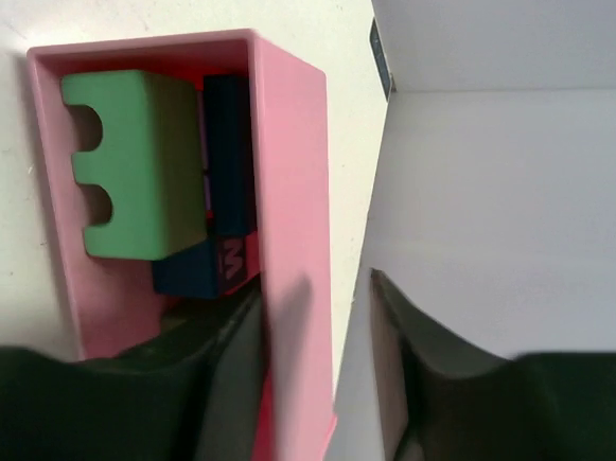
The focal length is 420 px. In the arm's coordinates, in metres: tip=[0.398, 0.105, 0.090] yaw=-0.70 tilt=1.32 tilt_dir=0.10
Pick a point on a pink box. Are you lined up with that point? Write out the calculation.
Pink box: at (117, 308)
Going straight down, the gripper lands at: (301, 277)
Gap right in the picture ≈ -0.022 m
Gap up in the picture ≈ -0.014 m
Picture right, in the arm's axes = (cos(yaw), sin(yaw)) = (cos(-0.70), sin(-0.70)) = (0.765, -0.644)
Picture up, in the arm's axes = (-sin(yaw), cos(yaw)) = (0.644, 0.765)
Move = gap right × picture right + gap up × picture up = -0.022 × (0.765, -0.644) + (-0.014) × (0.644, 0.765) = (-0.026, 0.003) m
Goal = tip + move = (0.398, 0.105) + (-0.026, 0.003) = (0.372, 0.108) m
Length of the move = √((-0.026)² + 0.003²) = 0.026 m
Lined up (within 0.02 m)? 0.026 ≥ 0.02, so no
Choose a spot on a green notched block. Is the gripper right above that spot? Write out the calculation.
Green notched block: at (146, 165)
Going straight down, the gripper lands at: (301, 277)
Gap right in the picture ≈ -0.036 m
Gap up in the picture ≈ 0.039 m
Picture right, in the arm's axes = (cos(yaw), sin(yaw)) = (cos(-0.70), sin(-0.70)) = (0.765, -0.644)
Picture up, in the arm's axes = (-sin(yaw), cos(yaw)) = (0.644, 0.765)
Move = gap right × picture right + gap up × picture up = -0.036 × (0.765, -0.644) + 0.039 × (0.644, 0.765) = (-0.002, 0.053) m
Goal = tip + move = (0.398, 0.105) + (-0.002, 0.053) = (0.396, 0.158) m
Length of the move = √((-0.002)² + 0.053²) = 0.053 m
Lined up (within 0.02 m)? 0.053 ≥ 0.02, so no
